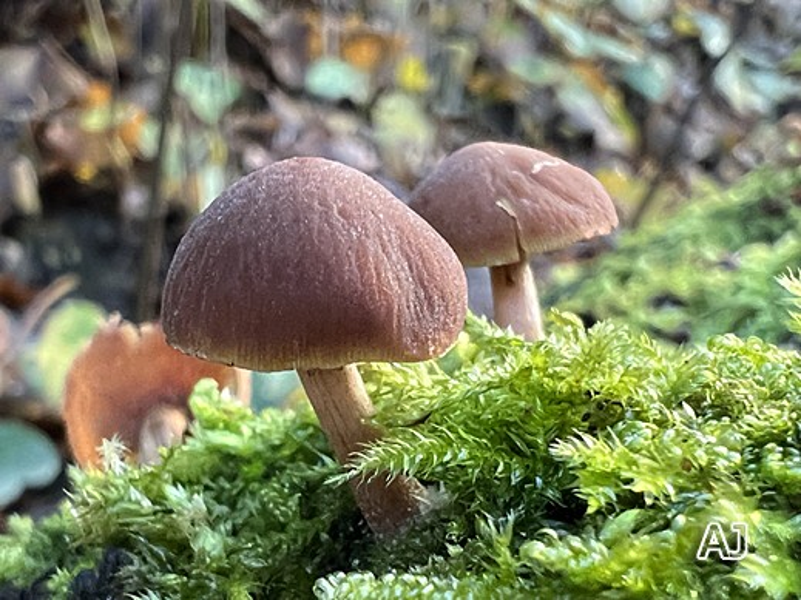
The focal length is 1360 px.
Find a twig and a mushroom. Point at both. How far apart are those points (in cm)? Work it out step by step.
Twig: pixel (684, 122), depth ≈ 40.9 cm
Mushroom: pixel (317, 296), depth ≈ 14.4 cm
Gap in the image plane ≈ 10.8 cm
Depth gap = 40.9 - 14.4 = 26.5 cm
Distance = √(gap in the image plane² + depth gap²) = √(10.8² + 26.5²) = 28.6 cm
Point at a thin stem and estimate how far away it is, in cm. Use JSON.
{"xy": [352, 437], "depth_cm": 16.1}
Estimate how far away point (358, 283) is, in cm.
14.5
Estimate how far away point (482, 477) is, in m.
0.151
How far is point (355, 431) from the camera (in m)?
0.161
